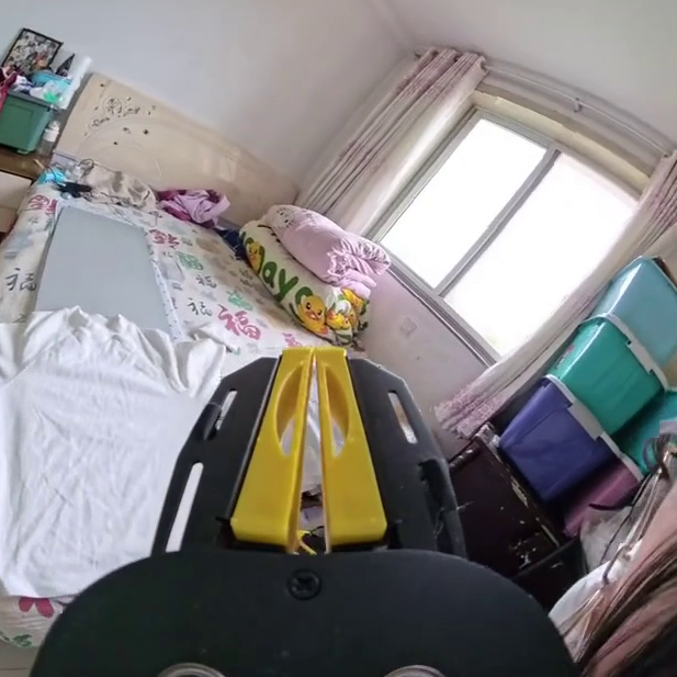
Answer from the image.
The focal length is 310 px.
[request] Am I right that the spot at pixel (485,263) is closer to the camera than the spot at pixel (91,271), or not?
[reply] no
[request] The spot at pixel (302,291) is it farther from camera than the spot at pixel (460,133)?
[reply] no
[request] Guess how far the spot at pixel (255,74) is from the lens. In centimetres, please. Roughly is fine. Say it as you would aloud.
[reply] one hundred eighty-eight centimetres
